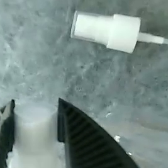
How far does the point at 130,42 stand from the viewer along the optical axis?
0.176 meters

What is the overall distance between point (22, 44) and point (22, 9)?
0.022 metres

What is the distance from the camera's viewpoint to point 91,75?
0.189 meters

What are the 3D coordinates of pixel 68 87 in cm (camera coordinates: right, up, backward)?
(-1.0, -0.2, -18.9)

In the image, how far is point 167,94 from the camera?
19.4cm

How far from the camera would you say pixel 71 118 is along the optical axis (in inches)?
4.78

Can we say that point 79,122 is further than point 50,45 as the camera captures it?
No

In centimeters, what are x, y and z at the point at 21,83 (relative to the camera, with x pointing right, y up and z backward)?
(-4.2, 0.0, -18.7)

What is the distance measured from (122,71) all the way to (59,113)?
74mm

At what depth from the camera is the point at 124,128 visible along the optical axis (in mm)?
196

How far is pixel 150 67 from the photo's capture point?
0.191 m

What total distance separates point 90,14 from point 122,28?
0.022 m

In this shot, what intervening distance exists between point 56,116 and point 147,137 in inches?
3.54

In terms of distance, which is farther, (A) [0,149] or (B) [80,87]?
(B) [80,87]

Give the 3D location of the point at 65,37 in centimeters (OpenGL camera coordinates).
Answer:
(-1.2, 3.0, -18.4)

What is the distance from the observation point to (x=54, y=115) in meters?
0.128

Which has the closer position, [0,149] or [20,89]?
[0,149]

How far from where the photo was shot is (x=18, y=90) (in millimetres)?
188

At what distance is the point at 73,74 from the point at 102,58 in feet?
0.070

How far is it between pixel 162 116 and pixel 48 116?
0.322ft

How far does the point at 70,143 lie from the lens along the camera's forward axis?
10.5 cm
